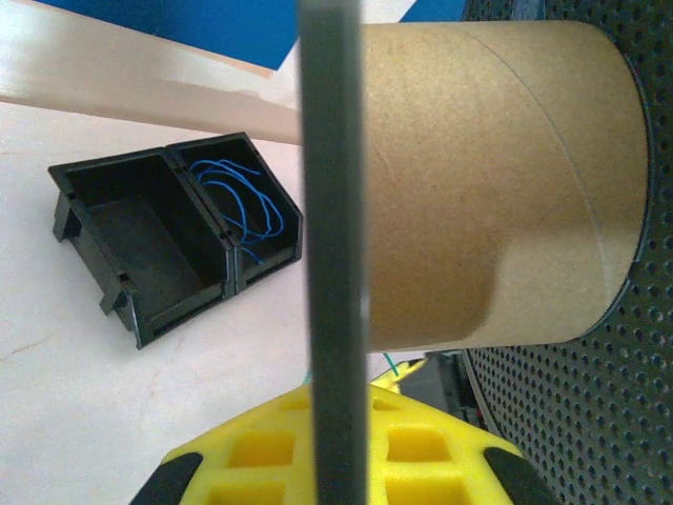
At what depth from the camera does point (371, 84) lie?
7.6cm

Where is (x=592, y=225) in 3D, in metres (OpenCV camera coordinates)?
(0.050, -0.005, 0.080)

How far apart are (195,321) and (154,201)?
0.151 metres

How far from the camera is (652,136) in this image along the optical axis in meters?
0.078

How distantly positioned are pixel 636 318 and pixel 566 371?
2.9 cm

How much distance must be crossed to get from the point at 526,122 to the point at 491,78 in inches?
0.42

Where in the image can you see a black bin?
[116, 253]

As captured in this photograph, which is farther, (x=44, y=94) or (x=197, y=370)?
(x=44, y=94)

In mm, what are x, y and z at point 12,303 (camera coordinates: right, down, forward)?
(-295, 47, 371)

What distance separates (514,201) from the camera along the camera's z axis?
7.7 cm

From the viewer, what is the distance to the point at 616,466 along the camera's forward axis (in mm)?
92

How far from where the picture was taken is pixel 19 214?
0.409 metres

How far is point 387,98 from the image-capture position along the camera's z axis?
76mm

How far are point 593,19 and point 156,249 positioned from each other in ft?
1.539

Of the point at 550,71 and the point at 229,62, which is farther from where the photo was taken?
the point at 229,62

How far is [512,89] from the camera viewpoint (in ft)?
0.255

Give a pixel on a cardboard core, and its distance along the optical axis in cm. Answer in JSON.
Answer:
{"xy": [494, 179], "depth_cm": 7.6}

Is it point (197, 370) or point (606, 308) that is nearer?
point (606, 308)

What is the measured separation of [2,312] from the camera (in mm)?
364
